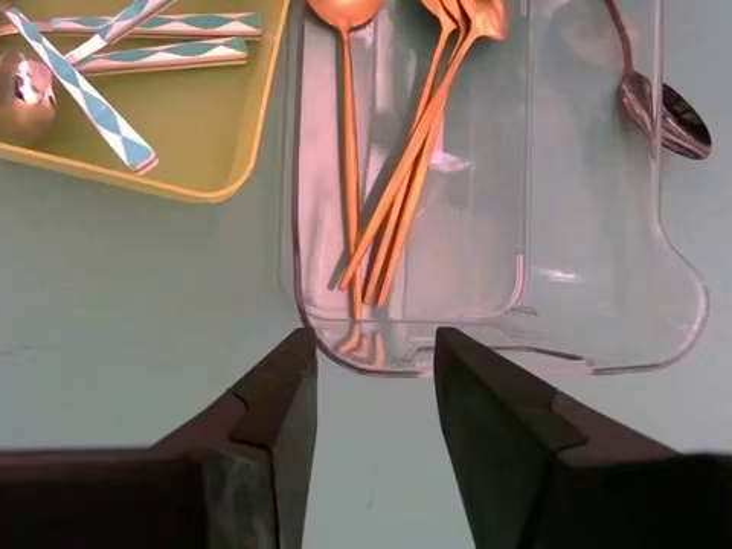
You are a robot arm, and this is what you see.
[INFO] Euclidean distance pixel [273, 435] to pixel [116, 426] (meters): 0.200
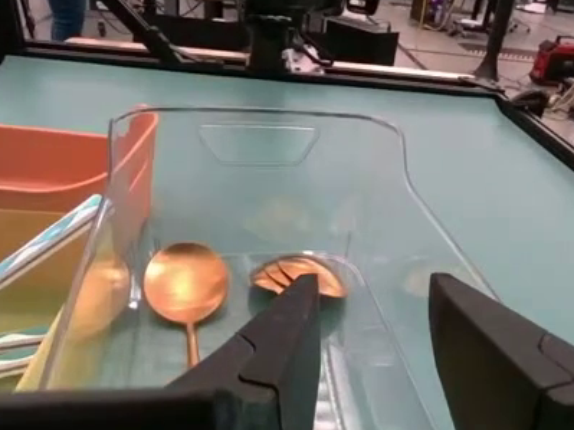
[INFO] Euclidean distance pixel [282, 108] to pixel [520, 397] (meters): 0.585
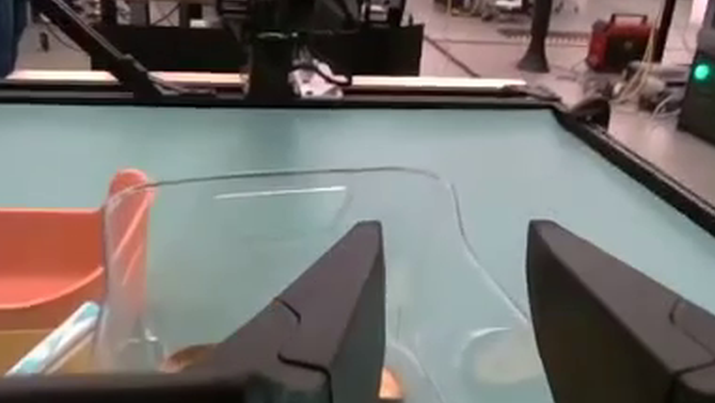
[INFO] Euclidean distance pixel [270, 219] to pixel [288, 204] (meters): 0.015
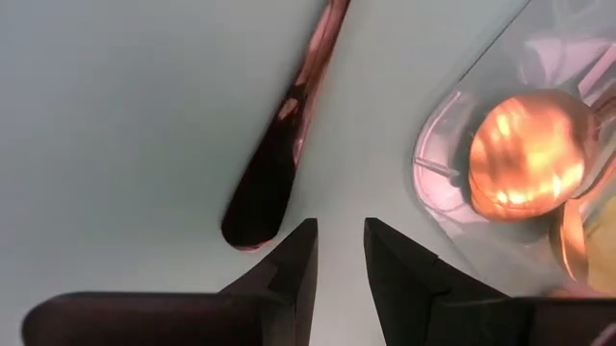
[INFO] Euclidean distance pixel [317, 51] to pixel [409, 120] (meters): 0.047
